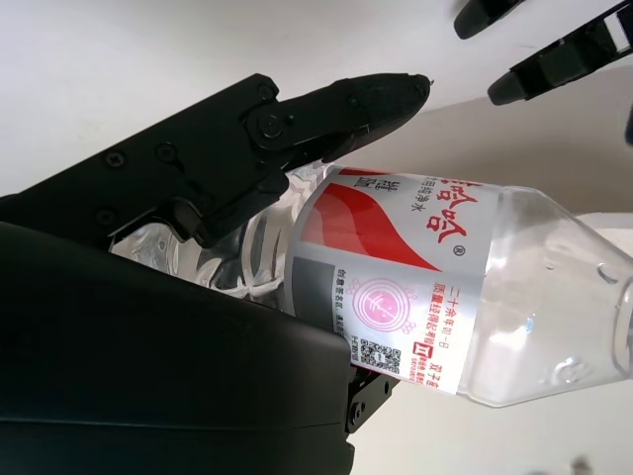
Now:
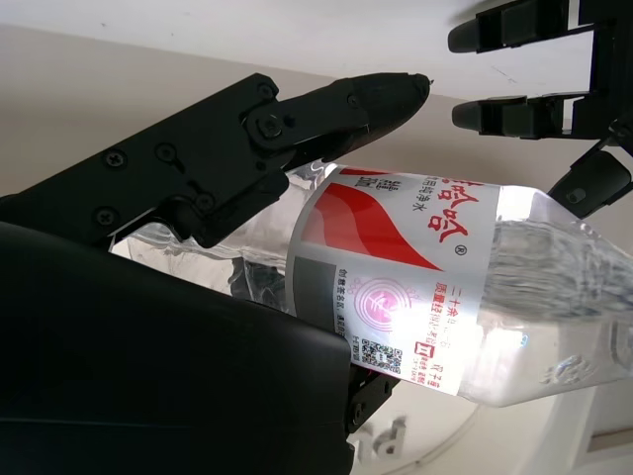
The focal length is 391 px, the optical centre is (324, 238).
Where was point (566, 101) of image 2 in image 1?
[607, 19]
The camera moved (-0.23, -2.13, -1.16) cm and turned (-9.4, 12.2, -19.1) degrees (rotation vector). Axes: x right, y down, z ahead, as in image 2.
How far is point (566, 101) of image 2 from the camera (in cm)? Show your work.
Same point in image 1: (607, 19)
Lens distortion: small
With the camera's turn undone = (607, 19) rotated by (9.4, -12.2, 19.1) degrees = (574, 56)
Shift in y = 56 − 101 = -45 px
Pixels from centre = 56 − 238 = -182 px
Depth = (focal length × move down − pixels from centre × move ahead) / shift = (391 × (-2.13) − (-182) × (-1.16)) / (-45) = (-832.83 − 211.12) / (-45) = -1043.95 / (-45) = 23.2 cm
